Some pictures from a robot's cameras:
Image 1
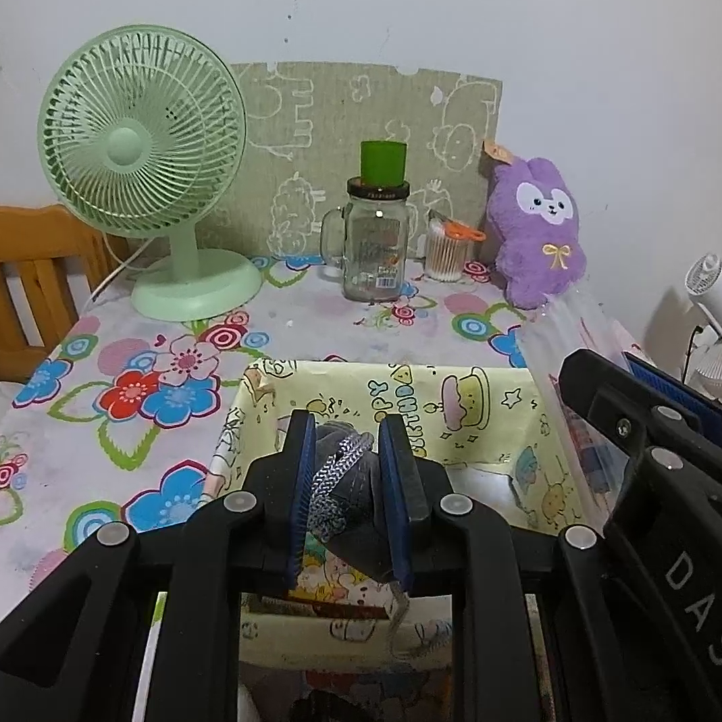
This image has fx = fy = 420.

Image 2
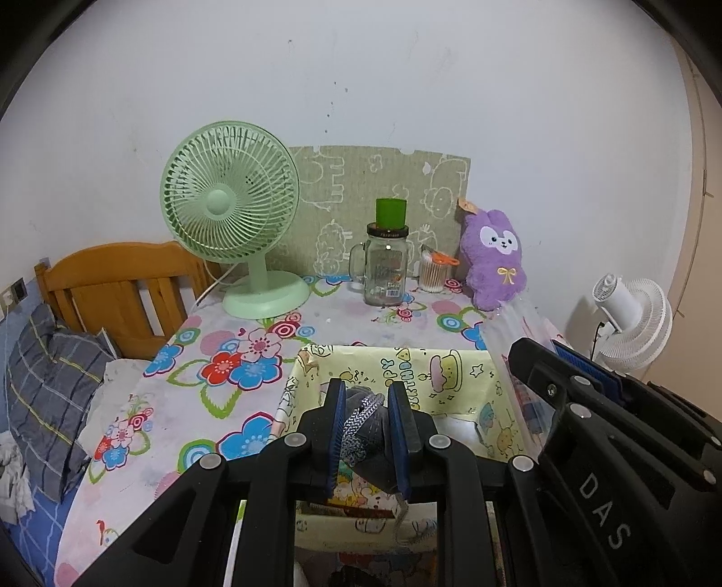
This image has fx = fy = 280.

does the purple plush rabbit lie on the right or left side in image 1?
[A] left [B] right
B

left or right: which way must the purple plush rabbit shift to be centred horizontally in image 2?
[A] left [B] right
A

